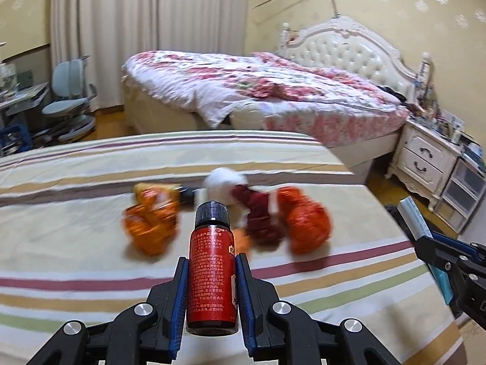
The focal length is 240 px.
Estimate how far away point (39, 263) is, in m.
0.186
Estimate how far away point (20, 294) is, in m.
0.155
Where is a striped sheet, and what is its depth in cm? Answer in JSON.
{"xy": [31, 249], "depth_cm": 19.7}
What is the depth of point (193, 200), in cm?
25.7
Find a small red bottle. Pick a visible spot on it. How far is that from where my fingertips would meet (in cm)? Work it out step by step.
Where the fingertips would meet: at (211, 267), depth ~ 13.1 cm
Small red bottle: at (211, 292), depth ~ 9.5 cm
Ahead = object depth - fingertip depth = 9.5 - 13.1 = -3.6 cm
Right of the fingertips ~ 0.0 cm
Down from the fingertips ~ 0.1 cm
Total distance = sqrt(ahead**2 + right**2 + down**2) = sqrt((-3.6)**2 + 0.0**2 + 0.1**2) = 3.6 cm
